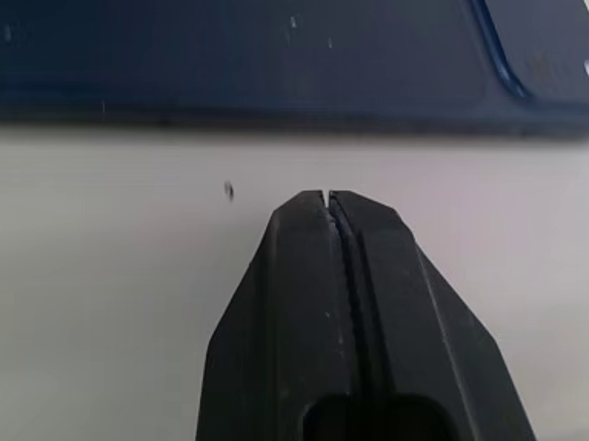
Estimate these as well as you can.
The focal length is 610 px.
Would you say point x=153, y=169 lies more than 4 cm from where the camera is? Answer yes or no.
yes
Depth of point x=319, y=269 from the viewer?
6.9 cm
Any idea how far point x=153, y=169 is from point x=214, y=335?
4.3 cm
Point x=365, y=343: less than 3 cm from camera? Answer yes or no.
no
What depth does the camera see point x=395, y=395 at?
5.8 cm
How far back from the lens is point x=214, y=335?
6.7 cm
